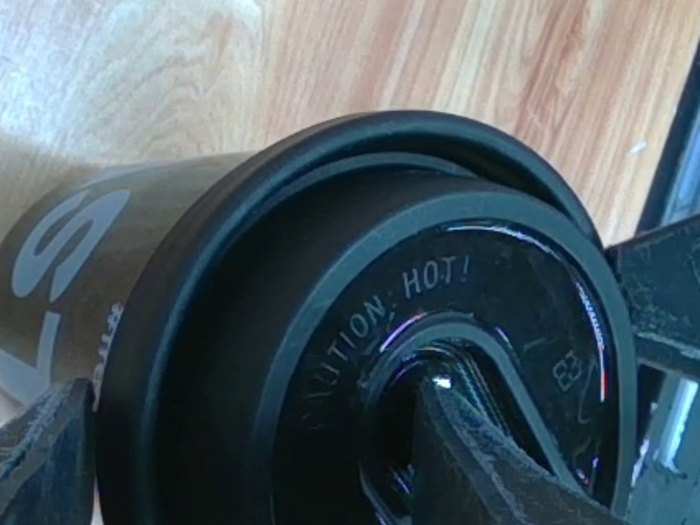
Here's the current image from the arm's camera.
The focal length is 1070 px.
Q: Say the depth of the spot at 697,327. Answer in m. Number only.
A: 0.172
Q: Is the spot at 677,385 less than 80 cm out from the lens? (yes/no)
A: yes
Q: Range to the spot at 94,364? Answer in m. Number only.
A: 0.150
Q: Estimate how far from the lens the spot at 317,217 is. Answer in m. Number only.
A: 0.138
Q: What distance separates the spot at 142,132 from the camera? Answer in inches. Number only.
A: 9.2
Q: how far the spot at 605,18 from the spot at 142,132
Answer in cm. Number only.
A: 16.4
